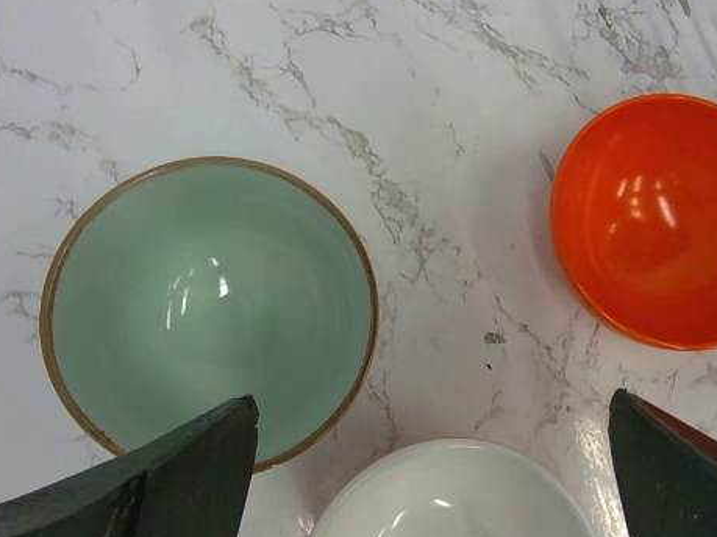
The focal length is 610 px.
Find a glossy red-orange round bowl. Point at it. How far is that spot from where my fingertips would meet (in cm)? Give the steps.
Where the fingertips would meet: at (431, 409), depth ≈ 14.9 cm
Glossy red-orange round bowl: at (677, 214), depth ≈ 29.0 cm
Forward = object depth - fingertip depth = 29.0 - 14.9 = 14.1 cm
Right of the fingertips ≈ 11.5 cm
Down from the fingertips ≈ -7.5 cm
Straight-line distance = √(forward² + right² + down²) = √(14.1² + 11.5² + (-7.5)²) = 19.7 cm
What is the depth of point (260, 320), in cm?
26.8
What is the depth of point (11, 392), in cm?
27.0
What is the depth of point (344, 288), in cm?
24.5
